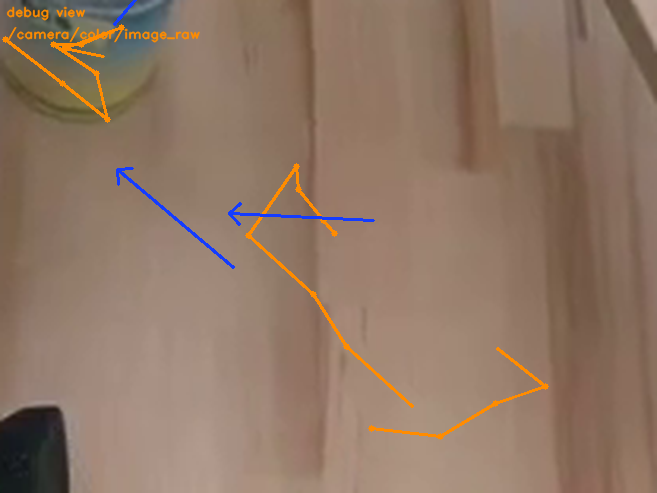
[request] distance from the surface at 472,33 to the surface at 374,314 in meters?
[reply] 0.15 m
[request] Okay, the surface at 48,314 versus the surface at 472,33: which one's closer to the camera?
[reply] the surface at 48,314
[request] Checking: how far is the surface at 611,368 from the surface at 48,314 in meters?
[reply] 0.26 m
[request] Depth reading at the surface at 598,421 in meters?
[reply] 0.47 m
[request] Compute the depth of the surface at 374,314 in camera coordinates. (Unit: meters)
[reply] 0.45 m
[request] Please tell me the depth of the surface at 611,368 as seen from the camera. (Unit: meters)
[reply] 0.48 m
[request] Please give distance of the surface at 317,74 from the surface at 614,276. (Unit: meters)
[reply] 0.17 m
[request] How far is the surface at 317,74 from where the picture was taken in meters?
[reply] 0.47 m
